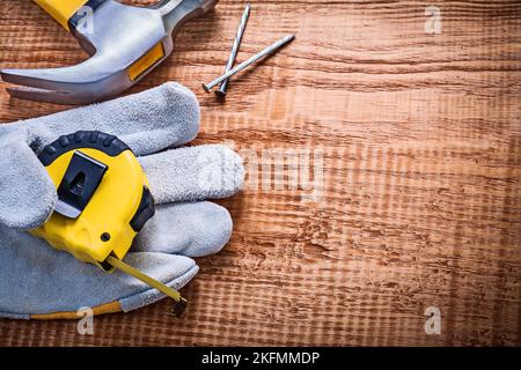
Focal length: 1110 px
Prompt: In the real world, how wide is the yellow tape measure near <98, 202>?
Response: 2.7 inches.

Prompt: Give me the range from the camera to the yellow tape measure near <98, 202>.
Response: 23.9 inches.

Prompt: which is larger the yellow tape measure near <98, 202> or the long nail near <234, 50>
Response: The yellow tape measure.

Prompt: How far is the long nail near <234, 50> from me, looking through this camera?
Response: 26.6 inches.

